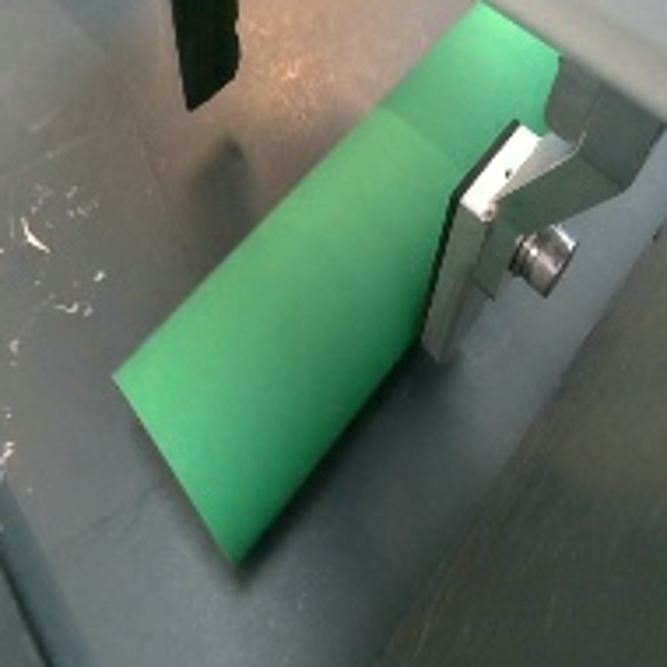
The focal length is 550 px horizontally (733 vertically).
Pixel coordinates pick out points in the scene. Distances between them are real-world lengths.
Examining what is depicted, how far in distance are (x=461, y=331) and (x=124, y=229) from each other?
10.1 cm

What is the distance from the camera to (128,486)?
0.134 metres

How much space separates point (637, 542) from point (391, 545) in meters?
0.051

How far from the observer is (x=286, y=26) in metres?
0.195

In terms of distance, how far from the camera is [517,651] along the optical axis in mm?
99

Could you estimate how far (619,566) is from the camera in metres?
0.098

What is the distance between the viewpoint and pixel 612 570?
98mm

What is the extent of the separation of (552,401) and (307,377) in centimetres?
6.4

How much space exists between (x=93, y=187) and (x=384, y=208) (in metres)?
0.096

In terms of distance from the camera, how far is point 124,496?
0.133 meters

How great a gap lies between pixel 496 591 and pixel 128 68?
0.555 ft

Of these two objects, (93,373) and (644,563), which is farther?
(93,373)

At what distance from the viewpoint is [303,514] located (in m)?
0.133

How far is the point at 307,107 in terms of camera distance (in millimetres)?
180

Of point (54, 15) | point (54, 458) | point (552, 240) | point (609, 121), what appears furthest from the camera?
point (54, 15)

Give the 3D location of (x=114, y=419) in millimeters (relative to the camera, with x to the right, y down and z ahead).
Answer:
(-57, 17, 140)

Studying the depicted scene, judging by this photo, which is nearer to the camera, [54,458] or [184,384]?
[184,384]

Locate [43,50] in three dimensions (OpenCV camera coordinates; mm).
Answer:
(-108, -79, 190)

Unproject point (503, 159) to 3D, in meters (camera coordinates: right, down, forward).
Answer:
(0.035, -0.027, 0.114)

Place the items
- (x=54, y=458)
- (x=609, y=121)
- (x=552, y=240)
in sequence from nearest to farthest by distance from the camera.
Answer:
(x=609, y=121)
(x=552, y=240)
(x=54, y=458)

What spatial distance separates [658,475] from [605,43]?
0.068 metres

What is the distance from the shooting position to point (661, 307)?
0.442ft
